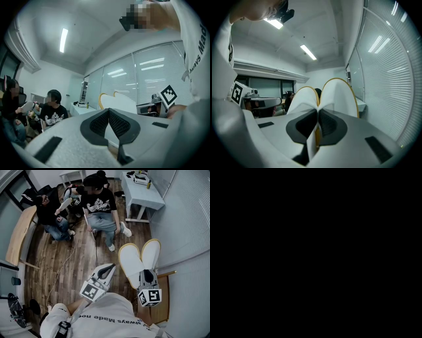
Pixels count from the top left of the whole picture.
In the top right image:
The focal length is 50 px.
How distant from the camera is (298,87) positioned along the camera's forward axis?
3289 mm

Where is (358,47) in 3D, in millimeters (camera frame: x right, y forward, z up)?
(1020, 858, 931)

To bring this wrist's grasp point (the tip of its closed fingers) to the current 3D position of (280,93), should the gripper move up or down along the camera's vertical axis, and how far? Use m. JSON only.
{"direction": "down", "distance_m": 0.426}

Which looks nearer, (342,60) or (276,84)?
(276,84)

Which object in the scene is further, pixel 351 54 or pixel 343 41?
pixel 343 41

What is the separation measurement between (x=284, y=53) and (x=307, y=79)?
92.27 inches

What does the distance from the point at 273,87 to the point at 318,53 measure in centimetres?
319.7

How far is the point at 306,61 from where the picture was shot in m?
3.545

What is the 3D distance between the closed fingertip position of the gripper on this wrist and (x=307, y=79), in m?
3.814

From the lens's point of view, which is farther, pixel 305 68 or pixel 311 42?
pixel 305 68

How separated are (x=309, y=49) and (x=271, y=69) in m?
1.669

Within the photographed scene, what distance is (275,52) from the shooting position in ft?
5.711

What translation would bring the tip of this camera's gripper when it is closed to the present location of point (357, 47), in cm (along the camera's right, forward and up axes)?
(104.5, 80.7, 100.7)

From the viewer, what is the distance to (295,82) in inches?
123.56

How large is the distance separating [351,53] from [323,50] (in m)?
1.712

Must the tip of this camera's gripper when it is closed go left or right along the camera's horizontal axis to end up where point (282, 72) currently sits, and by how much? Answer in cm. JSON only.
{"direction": "left", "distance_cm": 158.9}

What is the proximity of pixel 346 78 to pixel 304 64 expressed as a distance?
10.719 ft

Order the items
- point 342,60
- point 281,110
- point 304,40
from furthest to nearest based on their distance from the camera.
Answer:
point 342,60 → point 281,110 → point 304,40

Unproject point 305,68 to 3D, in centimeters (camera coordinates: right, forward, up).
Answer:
(-95.8, 390.6, 126.8)

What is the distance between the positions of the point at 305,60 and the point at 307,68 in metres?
0.690

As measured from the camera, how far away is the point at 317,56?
3.077 m

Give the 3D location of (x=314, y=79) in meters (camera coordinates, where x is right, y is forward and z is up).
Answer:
(-0.233, 3.593, 0.339)

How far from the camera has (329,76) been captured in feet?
10.344

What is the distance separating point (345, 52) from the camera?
6.716 ft

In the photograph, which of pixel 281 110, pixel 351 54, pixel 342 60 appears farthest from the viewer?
pixel 342 60

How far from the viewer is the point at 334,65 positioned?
10.019 feet

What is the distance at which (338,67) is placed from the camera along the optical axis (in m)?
2.948
